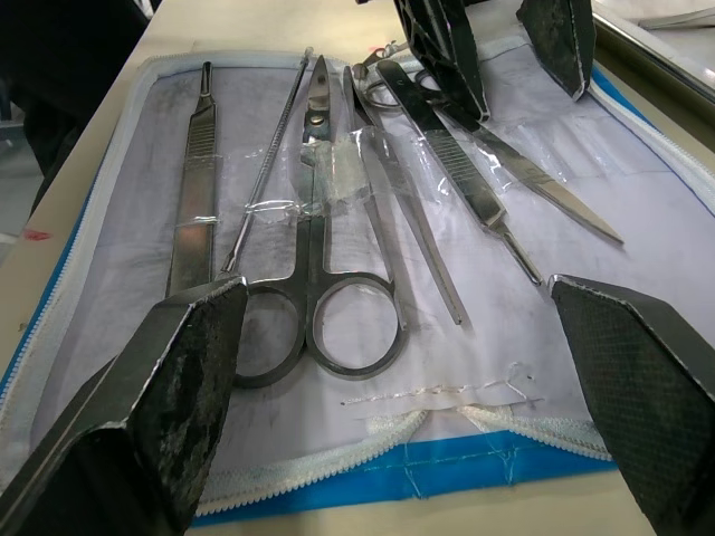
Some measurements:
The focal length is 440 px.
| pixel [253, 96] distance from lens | 162 mm |
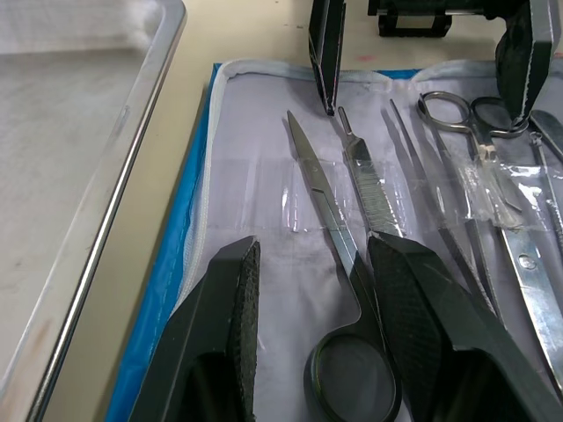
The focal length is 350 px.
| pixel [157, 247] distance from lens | 118 mm |
